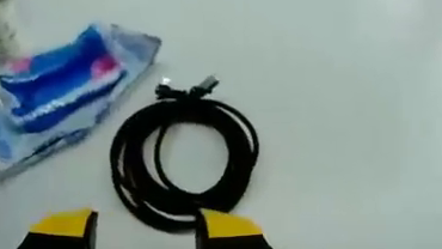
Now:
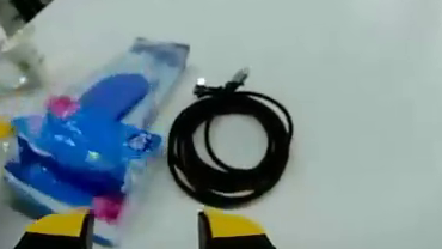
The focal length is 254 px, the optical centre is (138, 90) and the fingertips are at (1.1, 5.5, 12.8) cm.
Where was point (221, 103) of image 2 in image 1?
[182, 109]
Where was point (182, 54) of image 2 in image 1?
[151, 48]
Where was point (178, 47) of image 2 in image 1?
[149, 39]
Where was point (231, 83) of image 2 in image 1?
[197, 88]
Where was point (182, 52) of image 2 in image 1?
[152, 45]
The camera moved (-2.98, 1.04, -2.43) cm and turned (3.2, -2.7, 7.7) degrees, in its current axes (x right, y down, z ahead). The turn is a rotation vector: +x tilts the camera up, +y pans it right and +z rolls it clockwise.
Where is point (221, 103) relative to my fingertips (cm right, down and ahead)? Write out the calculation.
Same point in image 1: (182, 109)
Lens distortion: too large to triangulate
Estimated depth ≈ 23.1 cm
Right of the camera ≈ 7.9 cm
Down from the camera ≈ 1.2 cm
Offset = (right, down, depth) − fingertips = (7.9, 1.2, 23.1) − (1.1, 5.5, 12.8) = (6.8, -4.3, 10.3) cm
Is that point where the fingertips would close? no
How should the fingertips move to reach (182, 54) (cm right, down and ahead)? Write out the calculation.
Same point in image 1: (151, 48)
Lens distortion: small
Without the rotation = (151, 48) rotated by (-3.2, 2.7, -7.7) degrees = (158, 60)
Parallax in x = 158 − 182 = -24 px
Pixels from centre = 158 − 138 = 20 px
Depth = (focal length × move right − pixels from centre × move ahead) / parallax = (254 × (-2.98) − 20 × (-2.43)) / (-24) = (-756.92 − (-48.6)) / (-24) = -708.32 / (-24) = 29.5 cm
Right of the camera = (x − centre x) × depth / focal length = (182 − 138) × 29.5 / 254 = 5.1 cm
Down from the camera = (y − centre y) × depth / focal length = (54 − 90) × 29.5 / 254 = -4.2 cm
Offset = (right, down, depth) − fingertips = (5.1, -4.2, 29.5) − (1.1, 5.5, 12.8) = (4.0, -9.7, 16.7) cm
Is that point where the fingertips would close? no
